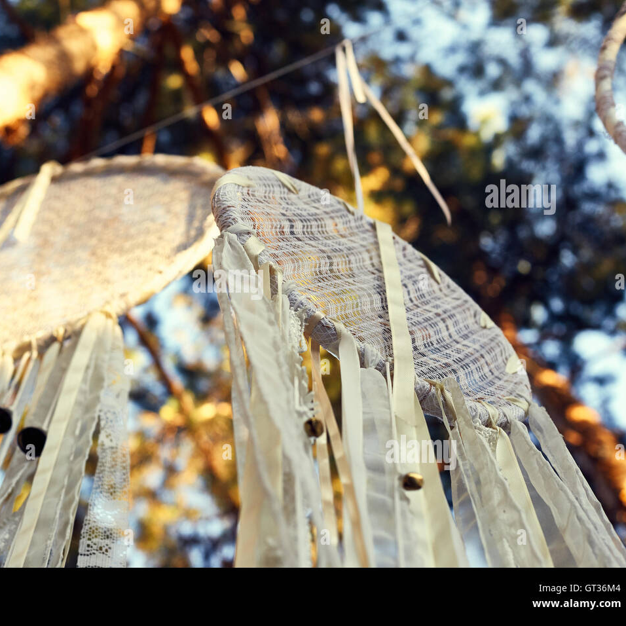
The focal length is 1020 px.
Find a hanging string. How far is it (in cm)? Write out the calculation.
Pixel: (386, 118)
Endpoints: (337, 53), (448, 225)
Span in the image = √((448 − 337)² + (225 − 53)²) = 205 px
Physical span ≈ 17.5 cm
Depth = focal length × physical span ÷ span in the image = 1020 × 17.5 ÷ 205 = 87.1 cm
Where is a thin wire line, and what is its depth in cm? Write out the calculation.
Pixel: (230, 95)
Endpoints: (76, 158), (431, 2)
Span in the image = √((431 − 76)² + (158 − 2)²) = 388 px
Physical span ≈ 37.5 cm
Depth = focal length × physical span ÷ span in the image = 1020 × 37.5 ÷ 388 = 98.6 cm
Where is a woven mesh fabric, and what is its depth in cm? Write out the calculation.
Pixel: (357, 289)
Endpoints: (217, 182), (523, 415)
Span in the image = √((523 − 217)² + (415 − 182)²) = 385 px
Physical span ≈ 25.4 cm
Depth = focal length × physical span ÷ span in the image = 1020 × 25.4 ÷ 385 = 67.3 cm
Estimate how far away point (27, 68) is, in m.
1.11
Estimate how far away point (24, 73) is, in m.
1.10
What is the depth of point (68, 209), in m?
0.97
